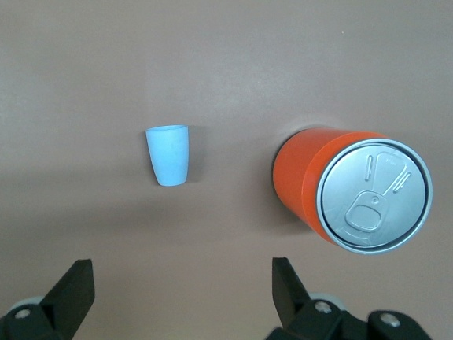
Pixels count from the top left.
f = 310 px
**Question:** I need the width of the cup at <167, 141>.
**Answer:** 2.7 in.

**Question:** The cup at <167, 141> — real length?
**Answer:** 4.4 in.

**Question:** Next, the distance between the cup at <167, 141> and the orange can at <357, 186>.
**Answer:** 12.2 in.

